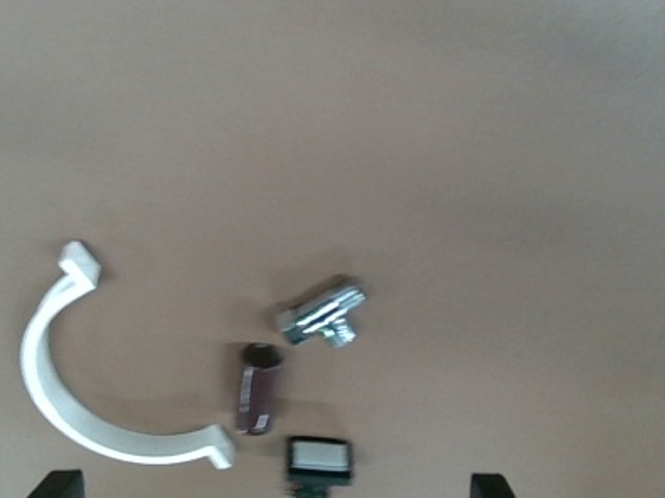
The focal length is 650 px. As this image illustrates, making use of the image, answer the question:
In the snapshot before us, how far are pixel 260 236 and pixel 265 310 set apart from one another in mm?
56

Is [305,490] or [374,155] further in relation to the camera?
[305,490]

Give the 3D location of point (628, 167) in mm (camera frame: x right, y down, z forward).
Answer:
(189, -52, 419)

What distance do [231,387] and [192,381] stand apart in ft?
0.094

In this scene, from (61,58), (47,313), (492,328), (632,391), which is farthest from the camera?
(632,391)

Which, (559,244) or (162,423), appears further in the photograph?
(162,423)

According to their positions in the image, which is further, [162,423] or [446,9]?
[162,423]

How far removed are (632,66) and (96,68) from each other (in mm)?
313

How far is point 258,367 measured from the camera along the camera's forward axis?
43.9 cm

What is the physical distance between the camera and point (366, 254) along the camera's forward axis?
1.428ft

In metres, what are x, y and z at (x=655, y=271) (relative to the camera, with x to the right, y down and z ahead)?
(0.224, 0.016, 0.455)

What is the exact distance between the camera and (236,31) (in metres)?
0.368

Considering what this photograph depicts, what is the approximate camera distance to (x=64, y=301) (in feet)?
1.368

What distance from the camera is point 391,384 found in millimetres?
485

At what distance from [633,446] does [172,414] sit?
0.368m

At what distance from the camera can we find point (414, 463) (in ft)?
1.709

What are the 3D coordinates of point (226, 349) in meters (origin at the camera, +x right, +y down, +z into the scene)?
(-0.076, 0.071, 0.462)

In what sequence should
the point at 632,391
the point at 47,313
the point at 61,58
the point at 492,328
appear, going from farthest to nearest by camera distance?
the point at 632,391
the point at 492,328
the point at 47,313
the point at 61,58

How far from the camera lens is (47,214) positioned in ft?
1.342

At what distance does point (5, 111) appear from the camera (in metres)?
0.379

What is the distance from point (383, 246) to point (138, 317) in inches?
6.85

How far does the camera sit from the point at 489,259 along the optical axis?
0.443m

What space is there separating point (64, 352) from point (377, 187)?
24.8cm
